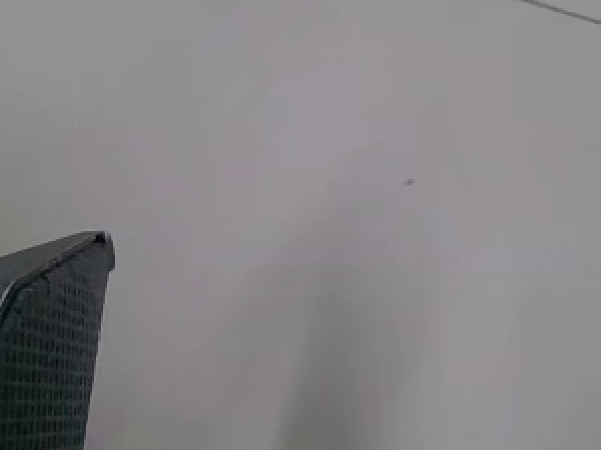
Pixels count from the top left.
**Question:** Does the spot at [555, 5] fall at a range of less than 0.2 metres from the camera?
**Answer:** Nope.

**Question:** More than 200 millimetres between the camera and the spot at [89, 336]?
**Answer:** Nope.

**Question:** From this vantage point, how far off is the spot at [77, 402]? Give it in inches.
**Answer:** 3.4 inches.

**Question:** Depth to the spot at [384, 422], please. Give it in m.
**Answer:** 0.152 metres.

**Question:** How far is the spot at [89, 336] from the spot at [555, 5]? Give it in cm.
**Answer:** 20.7 centimetres.

